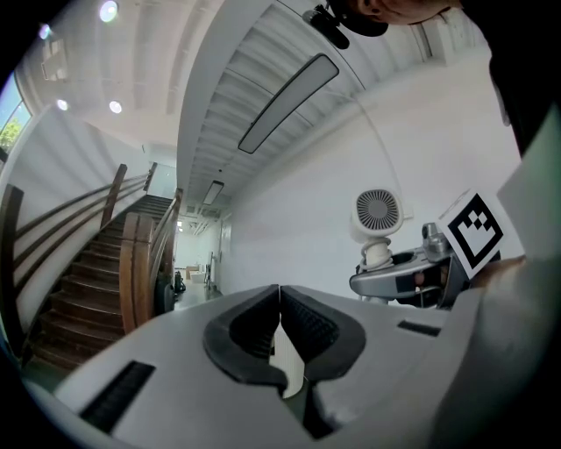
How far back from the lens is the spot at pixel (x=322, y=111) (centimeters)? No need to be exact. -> 128 cm.
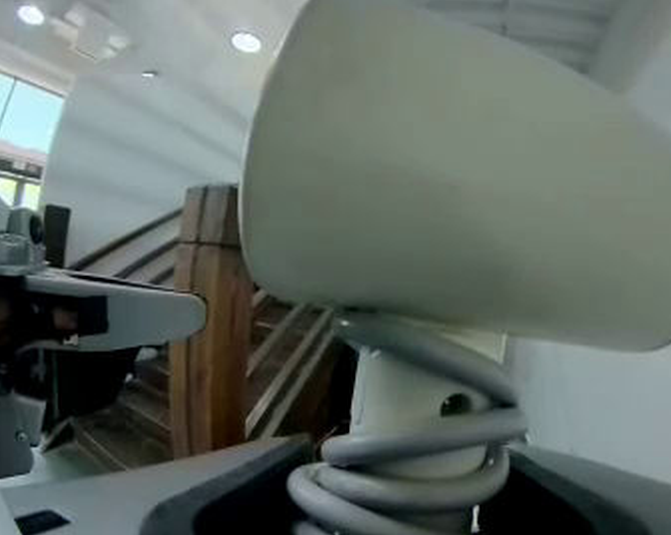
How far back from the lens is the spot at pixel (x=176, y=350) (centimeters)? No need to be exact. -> 76 cm.
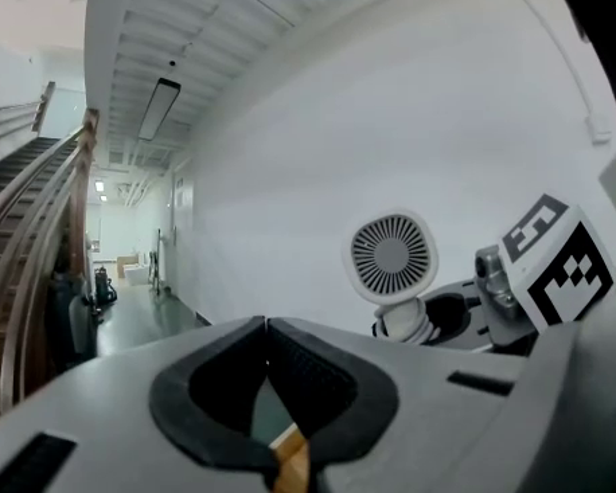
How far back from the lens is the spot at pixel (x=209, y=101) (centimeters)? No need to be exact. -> 188 cm.
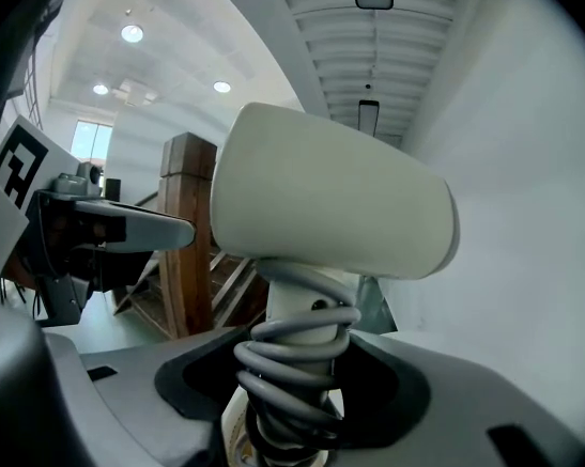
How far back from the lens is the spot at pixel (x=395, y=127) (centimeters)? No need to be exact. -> 206 cm.
